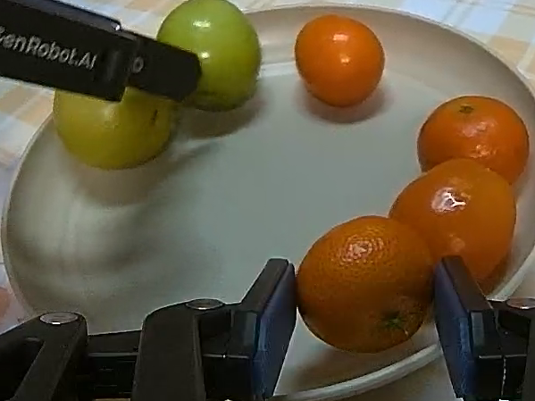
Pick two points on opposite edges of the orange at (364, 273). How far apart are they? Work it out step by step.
Physical size ~ 2.9 cm
Opposite edges: (364, 216), (364, 351)
Apparent size = 351 - 216 = 135 px
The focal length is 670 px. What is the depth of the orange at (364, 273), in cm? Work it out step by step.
Depth = focal length * physical size / apparent size = 670 * 2.9 / 135 = 14.4 cm
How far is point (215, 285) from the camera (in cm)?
21.0
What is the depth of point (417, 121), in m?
0.266
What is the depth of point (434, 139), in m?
0.221
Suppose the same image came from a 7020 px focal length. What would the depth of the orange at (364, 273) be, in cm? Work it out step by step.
Depth = focal length * physical size / apparent size = 7020 * 2.9 / 135 = 150.8 cm
